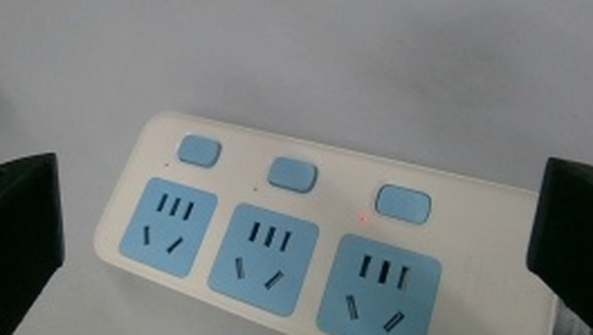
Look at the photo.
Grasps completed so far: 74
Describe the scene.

A white power strip with blue socket panels and blue switches lies on a plain grey surface. Two dark gripper fingers show at the left and right edges of the photo. A small red light glows beside one of the switches.

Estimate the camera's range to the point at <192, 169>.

0.200 m

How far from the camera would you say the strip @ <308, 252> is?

0.177 m

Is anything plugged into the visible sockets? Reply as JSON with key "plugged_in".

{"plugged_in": false}

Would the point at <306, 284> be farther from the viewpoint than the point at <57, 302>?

no

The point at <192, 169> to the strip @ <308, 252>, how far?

0.060 m

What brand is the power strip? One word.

Unknown

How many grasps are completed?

74 grasps have been completed so far.

